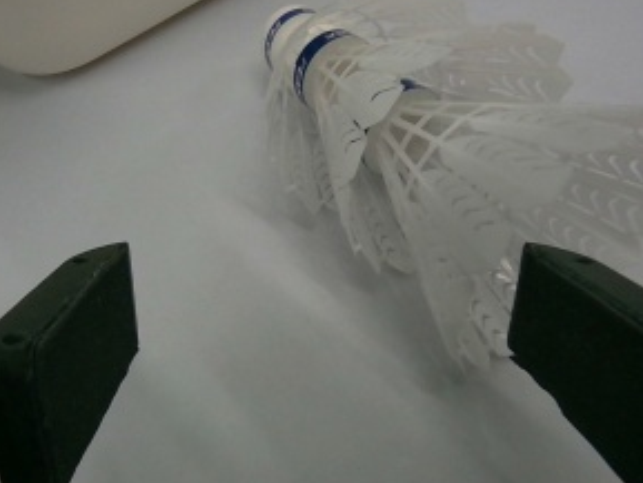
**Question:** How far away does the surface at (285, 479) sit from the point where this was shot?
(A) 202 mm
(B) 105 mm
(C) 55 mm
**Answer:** (B)

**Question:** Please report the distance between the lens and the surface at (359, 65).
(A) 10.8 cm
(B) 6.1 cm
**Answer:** (A)

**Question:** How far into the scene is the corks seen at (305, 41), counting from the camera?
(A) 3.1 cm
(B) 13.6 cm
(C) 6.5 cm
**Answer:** (B)

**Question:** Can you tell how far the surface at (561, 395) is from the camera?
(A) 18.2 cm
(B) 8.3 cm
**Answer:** (B)

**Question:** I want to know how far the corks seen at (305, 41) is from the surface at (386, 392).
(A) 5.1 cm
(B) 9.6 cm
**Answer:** (B)

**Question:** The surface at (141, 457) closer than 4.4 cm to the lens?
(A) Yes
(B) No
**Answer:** (B)

